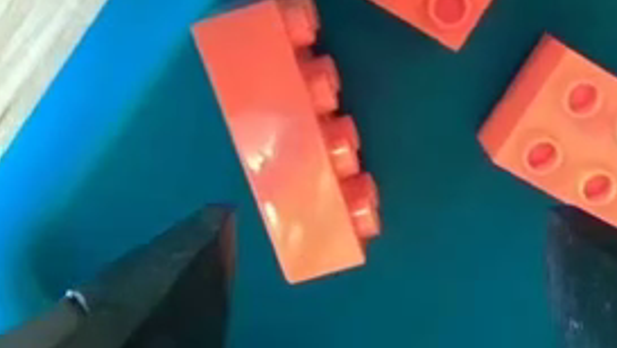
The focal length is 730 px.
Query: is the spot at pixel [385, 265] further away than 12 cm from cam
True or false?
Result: True.
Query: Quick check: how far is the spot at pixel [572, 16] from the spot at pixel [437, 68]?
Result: approx 3.7 cm
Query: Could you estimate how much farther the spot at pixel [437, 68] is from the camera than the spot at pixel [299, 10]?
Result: The spot at pixel [437, 68] is farther by 3.0 cm.
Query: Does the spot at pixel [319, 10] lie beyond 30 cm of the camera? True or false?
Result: False.
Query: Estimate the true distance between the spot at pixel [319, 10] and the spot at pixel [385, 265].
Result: 7.5 cm
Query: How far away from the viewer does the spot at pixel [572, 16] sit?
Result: It's about 18.1 cm away.
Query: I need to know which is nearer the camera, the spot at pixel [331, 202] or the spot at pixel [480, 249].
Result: The nearer one is the spot at pixel [331, 202].
